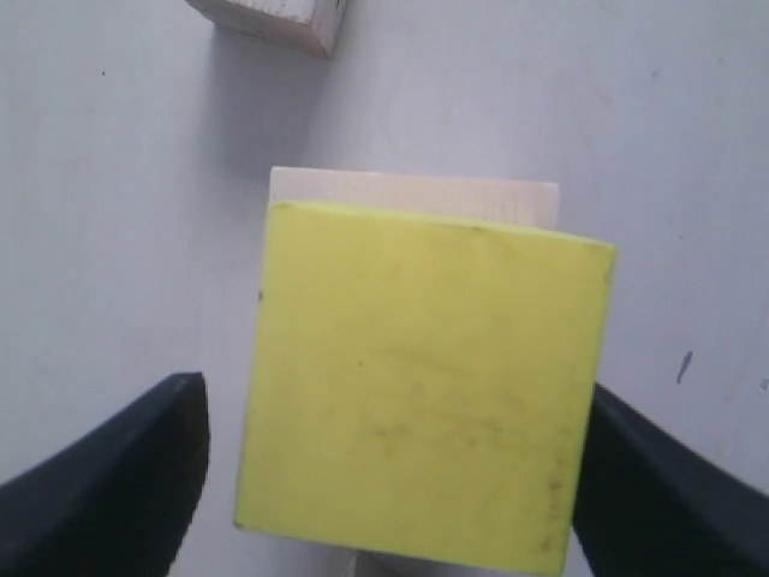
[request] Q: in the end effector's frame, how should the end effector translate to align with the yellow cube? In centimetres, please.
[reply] right 0.6 cm / up 2.3 cm
